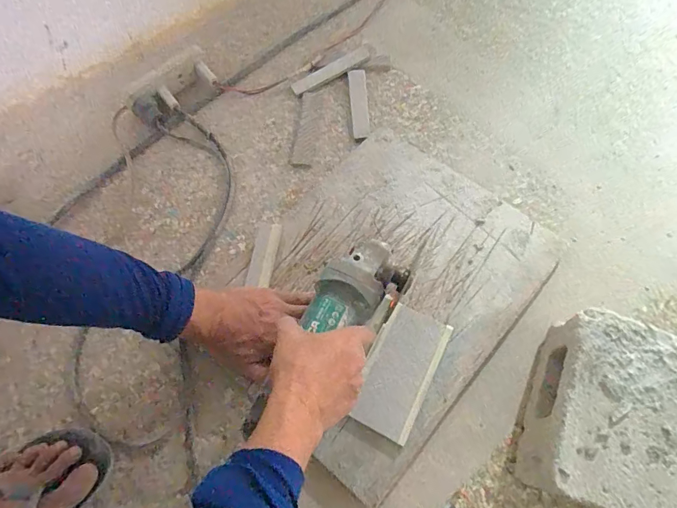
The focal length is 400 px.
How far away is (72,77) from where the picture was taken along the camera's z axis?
0.69 m

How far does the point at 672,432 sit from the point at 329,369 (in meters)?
0.34

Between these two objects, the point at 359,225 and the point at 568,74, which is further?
the point at 568,74

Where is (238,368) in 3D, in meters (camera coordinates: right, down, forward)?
(-0.121, 0.138, 0.477)

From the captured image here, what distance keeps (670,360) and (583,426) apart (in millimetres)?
118

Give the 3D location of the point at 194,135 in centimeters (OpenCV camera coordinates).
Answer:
(-24.2, -19.9, 66.5)

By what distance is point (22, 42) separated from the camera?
25.54 inches

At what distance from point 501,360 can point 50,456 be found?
1.816 feet

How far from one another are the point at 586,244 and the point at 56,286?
641 millimetres

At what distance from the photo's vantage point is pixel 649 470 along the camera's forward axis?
1.206 ft

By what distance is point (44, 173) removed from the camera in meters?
0.66

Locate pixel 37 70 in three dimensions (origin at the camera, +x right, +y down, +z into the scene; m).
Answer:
(-0.512, -0.312, 0.672)

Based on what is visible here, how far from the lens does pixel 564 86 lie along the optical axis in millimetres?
675

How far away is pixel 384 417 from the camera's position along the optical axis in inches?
17.89

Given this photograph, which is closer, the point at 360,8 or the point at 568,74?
the point at 568,74

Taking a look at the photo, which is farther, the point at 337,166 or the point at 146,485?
the point at 337,166

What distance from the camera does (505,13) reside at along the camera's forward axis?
758 millimetres

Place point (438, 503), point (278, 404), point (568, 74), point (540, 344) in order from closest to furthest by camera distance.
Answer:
point (278, 404) → point (438, 503) → point (540, 344) → point (568, 74)

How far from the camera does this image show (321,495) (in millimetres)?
450

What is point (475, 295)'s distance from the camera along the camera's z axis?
0.52 metres

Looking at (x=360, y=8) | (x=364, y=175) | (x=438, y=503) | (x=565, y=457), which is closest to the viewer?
(x=565, y=457)

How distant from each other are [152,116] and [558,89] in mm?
691

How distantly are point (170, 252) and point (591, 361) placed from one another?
548 millimetres
